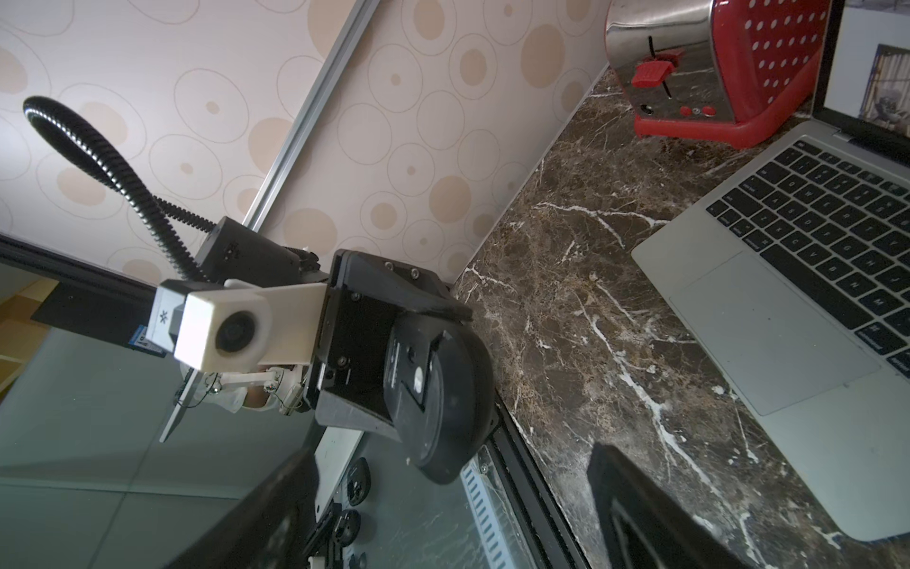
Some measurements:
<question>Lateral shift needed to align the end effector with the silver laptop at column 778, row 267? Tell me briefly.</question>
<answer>Estimate: 317 mm right.</answer>
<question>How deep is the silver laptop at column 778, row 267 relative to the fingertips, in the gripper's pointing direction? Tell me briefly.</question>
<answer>225 mm in the pointing direction.</answer>
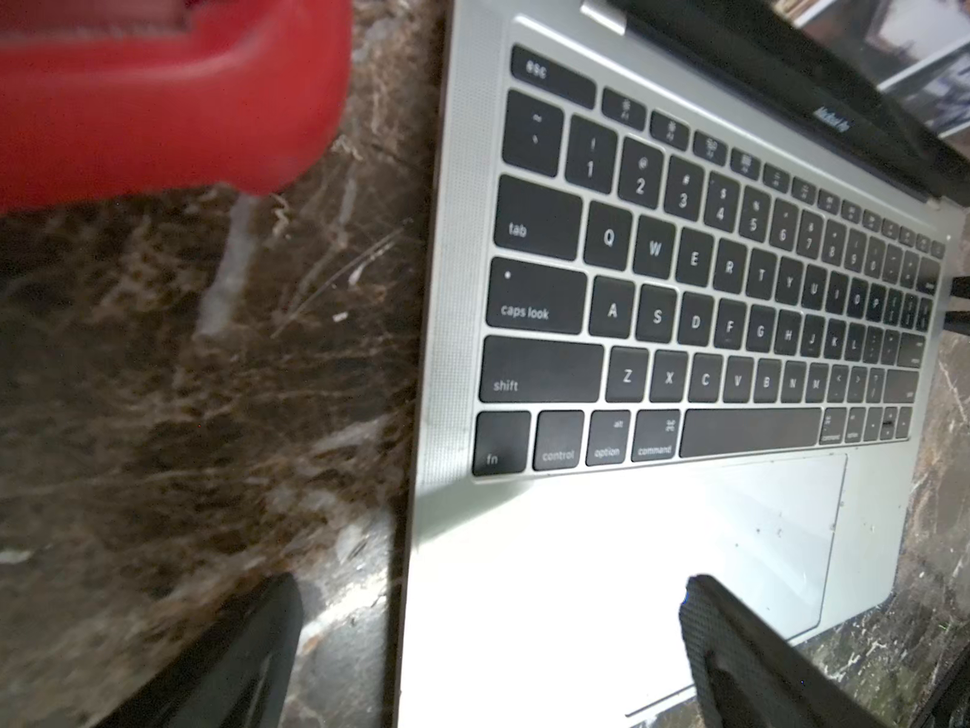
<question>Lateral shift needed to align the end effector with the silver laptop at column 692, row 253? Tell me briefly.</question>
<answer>Estimate: 67 mm right.</answer>
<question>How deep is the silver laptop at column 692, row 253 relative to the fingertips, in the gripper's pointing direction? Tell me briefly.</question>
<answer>71 mm in the pointing direction.</answer>
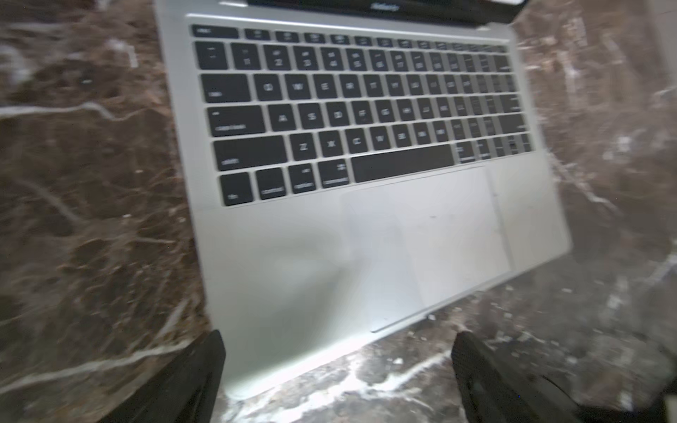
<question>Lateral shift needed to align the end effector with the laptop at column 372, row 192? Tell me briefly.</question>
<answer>Estimate: 25 mm right.</answer>
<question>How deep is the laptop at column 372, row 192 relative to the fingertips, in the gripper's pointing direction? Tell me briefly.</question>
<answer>86 mm in the pointing direction.</answer>
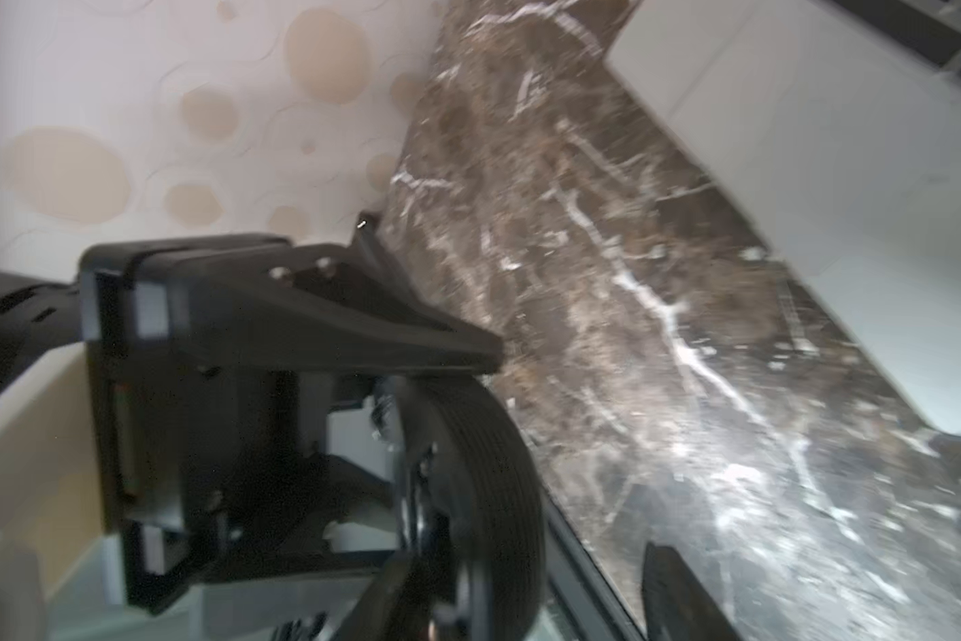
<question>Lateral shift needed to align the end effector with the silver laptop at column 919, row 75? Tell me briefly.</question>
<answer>Estimate: 171 mm right.</answer>
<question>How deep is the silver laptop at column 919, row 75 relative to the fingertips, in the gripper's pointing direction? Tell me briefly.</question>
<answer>166 mm in the pointing direction.</answer>
